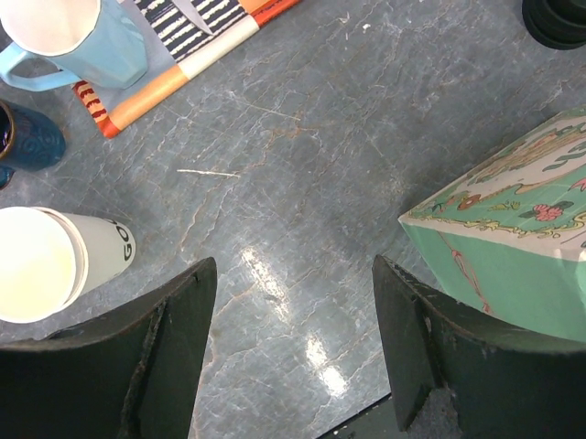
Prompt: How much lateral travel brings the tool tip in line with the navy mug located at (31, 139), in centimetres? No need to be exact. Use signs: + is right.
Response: -25

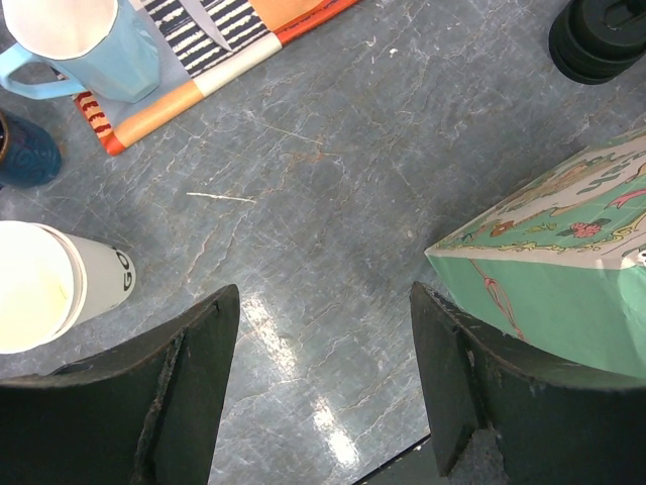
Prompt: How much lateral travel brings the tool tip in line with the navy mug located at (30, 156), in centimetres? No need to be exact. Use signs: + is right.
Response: -26

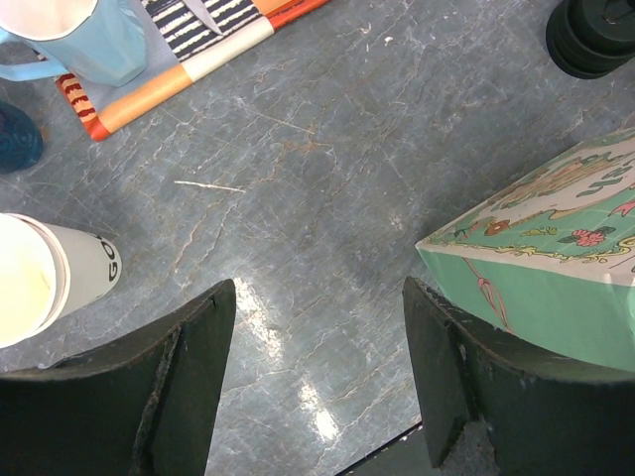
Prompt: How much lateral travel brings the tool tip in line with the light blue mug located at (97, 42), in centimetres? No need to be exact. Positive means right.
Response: -17

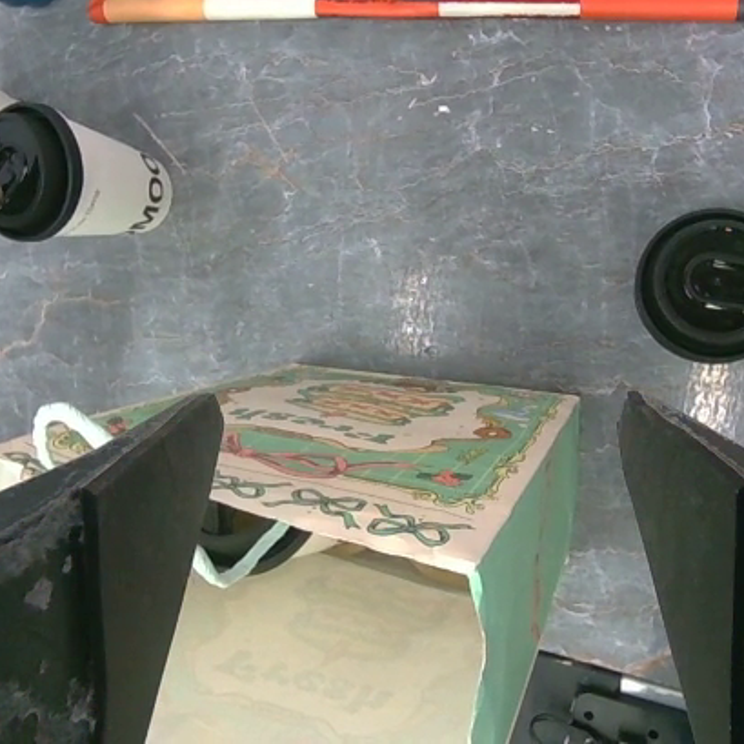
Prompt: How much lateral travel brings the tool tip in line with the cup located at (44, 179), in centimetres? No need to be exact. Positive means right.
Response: -23

